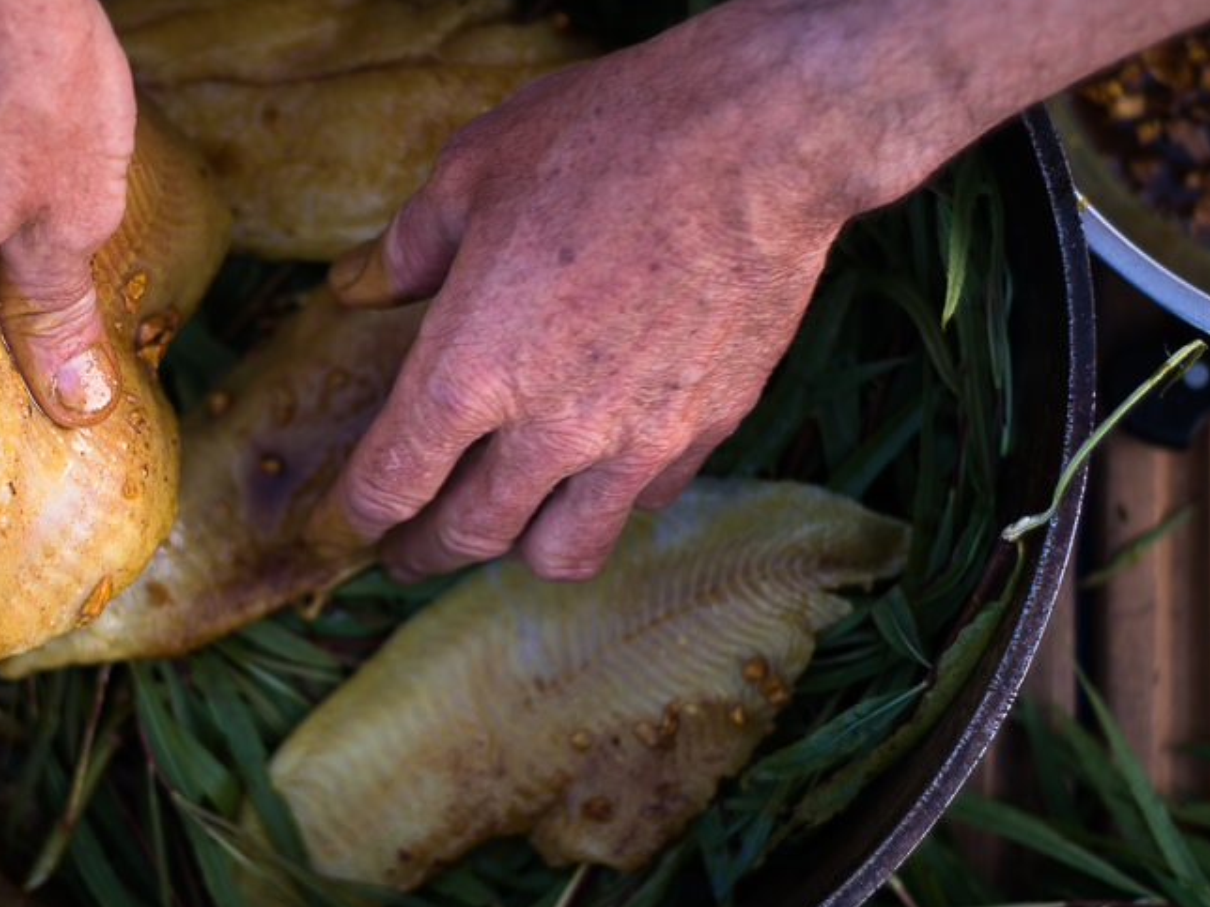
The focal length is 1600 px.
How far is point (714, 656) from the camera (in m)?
0.401
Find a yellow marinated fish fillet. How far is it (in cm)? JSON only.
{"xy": [575, 693], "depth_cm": 40.7}
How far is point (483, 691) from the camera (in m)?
0.409
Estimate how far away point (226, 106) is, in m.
0.406
